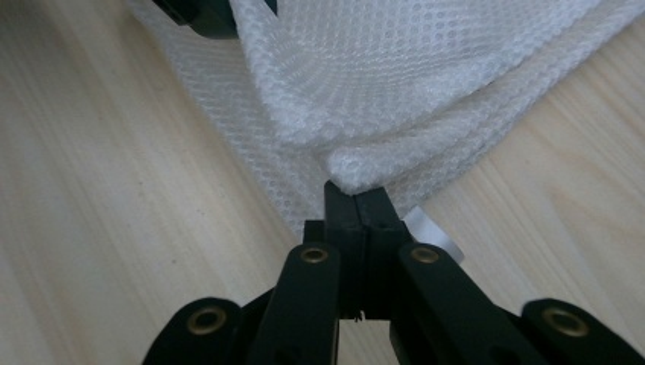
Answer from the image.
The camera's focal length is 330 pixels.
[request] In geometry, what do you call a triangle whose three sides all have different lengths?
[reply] It is called a scalene triangle.
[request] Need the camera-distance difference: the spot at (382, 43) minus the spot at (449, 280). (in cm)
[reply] 7.7 cm
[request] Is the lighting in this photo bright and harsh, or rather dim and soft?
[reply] Rather dim and soft
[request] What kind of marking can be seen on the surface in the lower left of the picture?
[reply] It has a pale, streaky wood-grain pattern.
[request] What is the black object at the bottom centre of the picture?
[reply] A robot gripper
